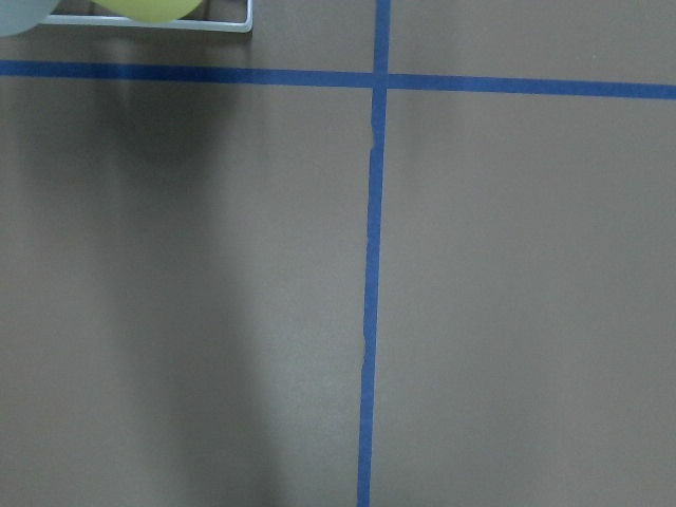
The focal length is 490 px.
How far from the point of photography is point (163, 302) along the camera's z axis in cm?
34.9

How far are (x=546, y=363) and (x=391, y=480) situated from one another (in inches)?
5.94

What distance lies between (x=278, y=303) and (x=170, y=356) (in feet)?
0.288

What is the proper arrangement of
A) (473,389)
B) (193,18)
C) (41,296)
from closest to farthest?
(193,18) → (41,296) → (473,389)

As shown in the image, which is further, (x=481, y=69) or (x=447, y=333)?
(x=447, y=333)

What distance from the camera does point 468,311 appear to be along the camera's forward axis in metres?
0.365

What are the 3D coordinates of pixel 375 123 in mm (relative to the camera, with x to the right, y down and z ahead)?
(25, -89, 338)

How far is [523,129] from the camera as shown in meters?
0.345

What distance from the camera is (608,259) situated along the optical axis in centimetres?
36.5

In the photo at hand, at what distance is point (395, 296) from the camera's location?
35.9 cm

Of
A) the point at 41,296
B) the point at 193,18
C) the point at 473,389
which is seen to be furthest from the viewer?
the point at 473,389

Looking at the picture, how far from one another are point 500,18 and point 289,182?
0.595 ft

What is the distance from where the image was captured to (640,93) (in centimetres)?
34.6

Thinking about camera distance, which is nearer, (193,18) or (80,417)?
(193,18)

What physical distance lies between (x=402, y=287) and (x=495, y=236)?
77mm

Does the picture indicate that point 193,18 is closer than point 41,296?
Yes

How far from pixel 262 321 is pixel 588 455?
28.2 centimetres

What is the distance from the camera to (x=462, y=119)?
34.1 centimetres

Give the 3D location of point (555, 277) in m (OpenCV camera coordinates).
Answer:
(0.161, 0.019, 0.364)

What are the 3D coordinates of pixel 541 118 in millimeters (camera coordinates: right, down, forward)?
(143, -94, 345)

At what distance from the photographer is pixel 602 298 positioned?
1.213ft

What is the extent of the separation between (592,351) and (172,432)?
32.5cm

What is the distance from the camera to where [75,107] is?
324 millimetres
